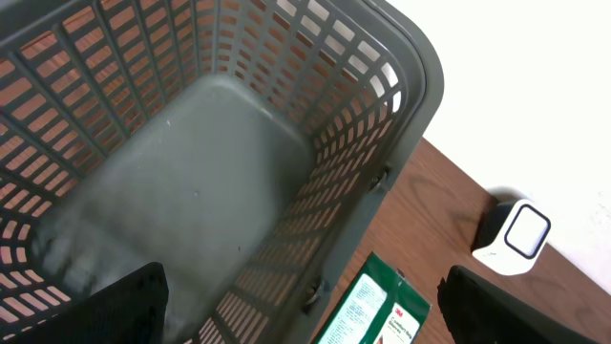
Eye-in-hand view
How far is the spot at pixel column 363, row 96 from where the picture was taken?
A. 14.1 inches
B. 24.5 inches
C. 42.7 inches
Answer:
A. 14.1 inches
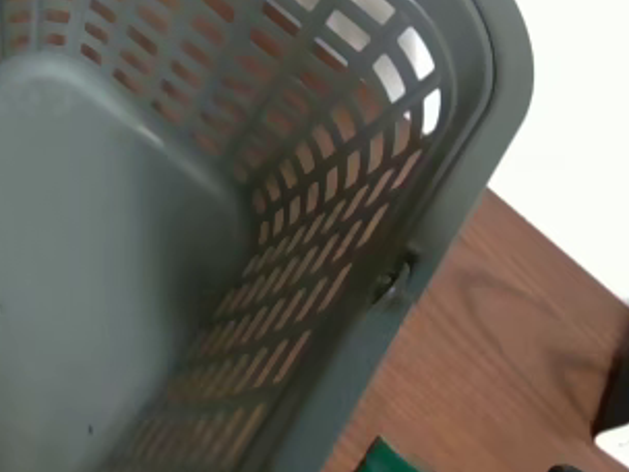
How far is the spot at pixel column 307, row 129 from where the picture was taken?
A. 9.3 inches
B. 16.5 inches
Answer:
B. 16.5 inches
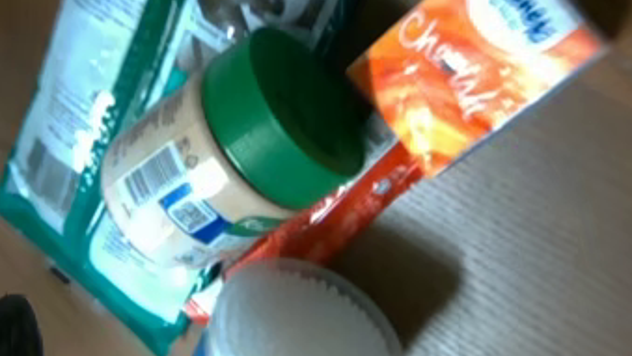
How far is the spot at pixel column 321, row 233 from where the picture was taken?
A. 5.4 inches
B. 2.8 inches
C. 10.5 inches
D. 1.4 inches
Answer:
C. 10.5 inches
